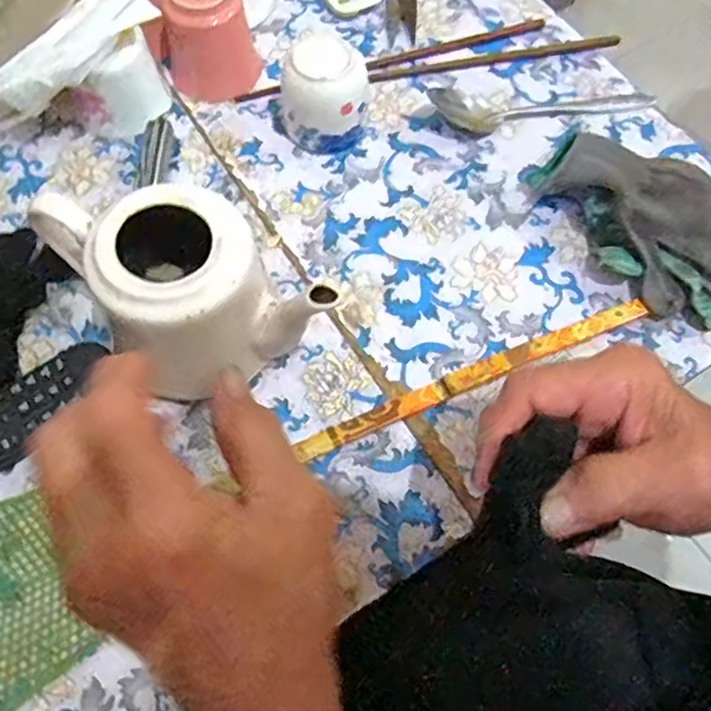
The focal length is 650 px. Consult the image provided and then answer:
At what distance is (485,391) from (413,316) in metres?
0.07

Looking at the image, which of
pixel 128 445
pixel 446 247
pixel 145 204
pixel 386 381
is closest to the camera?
pixel 128 445

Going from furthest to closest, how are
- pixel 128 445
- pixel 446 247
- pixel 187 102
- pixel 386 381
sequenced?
pixel 187 102 → pixel 446 247 → pixel 386 381 → pixel 128 445

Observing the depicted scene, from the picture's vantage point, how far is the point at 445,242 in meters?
0.44

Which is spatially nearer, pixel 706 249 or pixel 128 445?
pixel 128 445

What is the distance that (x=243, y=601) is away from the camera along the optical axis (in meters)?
0.22

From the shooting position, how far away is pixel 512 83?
497mm

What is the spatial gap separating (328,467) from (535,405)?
0.13 m

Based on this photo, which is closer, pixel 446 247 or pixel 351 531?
pixel 351 531

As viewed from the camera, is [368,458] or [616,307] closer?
[368,458]

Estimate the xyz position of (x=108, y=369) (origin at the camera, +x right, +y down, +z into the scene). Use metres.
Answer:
(-0.090, 0.005, 0.238)

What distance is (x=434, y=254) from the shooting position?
1.418ft

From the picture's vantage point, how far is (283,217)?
442 millimetres

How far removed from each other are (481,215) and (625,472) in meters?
0.23

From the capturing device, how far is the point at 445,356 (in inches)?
15.81

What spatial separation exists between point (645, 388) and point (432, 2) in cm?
38.9

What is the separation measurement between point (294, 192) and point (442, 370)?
16.3cm

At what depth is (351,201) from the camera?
450mm

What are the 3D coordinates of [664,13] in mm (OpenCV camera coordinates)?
(606, -671, 1282)

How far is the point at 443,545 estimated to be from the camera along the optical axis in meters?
0.35

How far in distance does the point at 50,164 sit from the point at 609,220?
384mm

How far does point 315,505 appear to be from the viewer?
0.25m

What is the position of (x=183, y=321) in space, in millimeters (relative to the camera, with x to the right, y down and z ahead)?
(-81, -16, 309)
